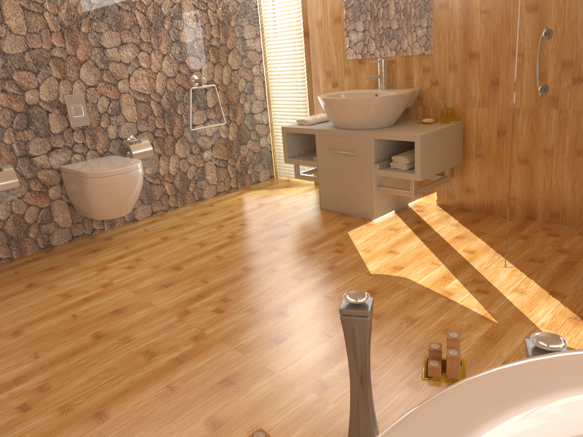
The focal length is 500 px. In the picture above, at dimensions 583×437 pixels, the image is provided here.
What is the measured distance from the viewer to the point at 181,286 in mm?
2554

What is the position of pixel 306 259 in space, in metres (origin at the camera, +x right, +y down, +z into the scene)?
(0.08, 0.22, 2.75)

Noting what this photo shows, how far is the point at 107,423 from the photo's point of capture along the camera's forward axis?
5.32 feet

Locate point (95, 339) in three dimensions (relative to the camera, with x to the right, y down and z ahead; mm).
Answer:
(-823, 511, 2124)

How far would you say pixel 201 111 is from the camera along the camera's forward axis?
388 centimetres

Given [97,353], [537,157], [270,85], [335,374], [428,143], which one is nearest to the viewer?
[335,374]

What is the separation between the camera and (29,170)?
3084mm

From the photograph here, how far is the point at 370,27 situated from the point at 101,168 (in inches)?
78.5

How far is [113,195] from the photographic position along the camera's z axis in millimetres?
3004

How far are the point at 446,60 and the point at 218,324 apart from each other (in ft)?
7.03

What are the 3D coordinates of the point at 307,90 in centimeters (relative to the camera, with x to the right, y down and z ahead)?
(13, -103, 405)

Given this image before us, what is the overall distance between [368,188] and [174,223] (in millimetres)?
1377

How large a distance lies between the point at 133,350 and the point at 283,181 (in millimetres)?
2601

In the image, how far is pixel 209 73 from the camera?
387cm

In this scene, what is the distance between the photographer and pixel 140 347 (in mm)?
2038

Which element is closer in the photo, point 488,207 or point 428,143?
point 428,143

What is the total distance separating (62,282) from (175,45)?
1.87 meters

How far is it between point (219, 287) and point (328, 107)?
56.0 inches

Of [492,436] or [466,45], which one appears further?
[466,45]

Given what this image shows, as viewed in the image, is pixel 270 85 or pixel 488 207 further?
pixel 270 85

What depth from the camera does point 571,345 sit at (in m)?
1.81

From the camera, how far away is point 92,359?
1.99m

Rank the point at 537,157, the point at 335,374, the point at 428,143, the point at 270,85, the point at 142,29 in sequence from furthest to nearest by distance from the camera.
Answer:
the point at 270,85 > the point at 142,29 > the point at 428,143 > the point at 537,157 > the point at 335,374
